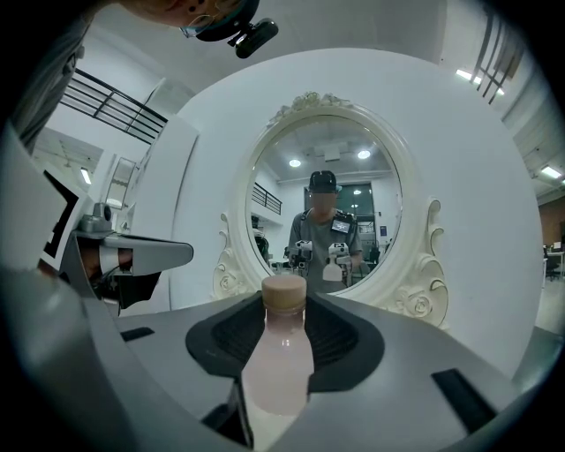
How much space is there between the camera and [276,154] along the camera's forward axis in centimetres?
44.2

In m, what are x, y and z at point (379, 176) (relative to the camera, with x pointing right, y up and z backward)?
(0.254, 0.134, -0.301)

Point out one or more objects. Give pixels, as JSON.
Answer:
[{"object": "bottle", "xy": [278, 358]}]

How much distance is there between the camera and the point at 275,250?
0.39 metres

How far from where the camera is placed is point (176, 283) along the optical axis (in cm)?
58.9

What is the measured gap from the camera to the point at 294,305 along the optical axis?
0.293ft

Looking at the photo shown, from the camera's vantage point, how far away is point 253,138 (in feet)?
1.52

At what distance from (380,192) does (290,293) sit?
1.140ft

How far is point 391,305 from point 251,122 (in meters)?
0.81

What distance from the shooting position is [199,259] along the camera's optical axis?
0.51m

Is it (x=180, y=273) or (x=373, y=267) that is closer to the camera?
(x=373, y=267)

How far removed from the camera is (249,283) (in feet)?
1.15

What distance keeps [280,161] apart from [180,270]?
2.359 ft

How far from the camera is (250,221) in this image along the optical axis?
0.43m

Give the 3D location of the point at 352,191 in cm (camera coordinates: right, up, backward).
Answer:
(18.4, 9.4, -33.0)

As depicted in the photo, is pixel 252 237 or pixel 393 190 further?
pixel 252 237

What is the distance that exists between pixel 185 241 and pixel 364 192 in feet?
2.57
